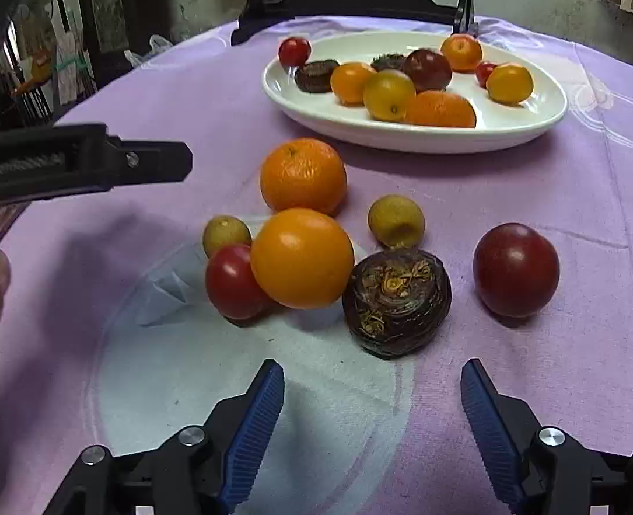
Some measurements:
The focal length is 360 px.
From where this photo was taken, how far away is pixel x=207, y=310? I need it in inches. Around 6.6 inches.
In the actual world, pixel x=615, y=512 is how far from pixel x=348, y=507? I need it in inches. I'd say 3.4 inches.
How far away from the viewer does pixel x=506, y=299 sit? I need it in inches. I'd estimate 5.0 inches.
How far off is pixel x=615, y=512 from whoever took this picture? I need it in inches. I'd say 1.8 inches.
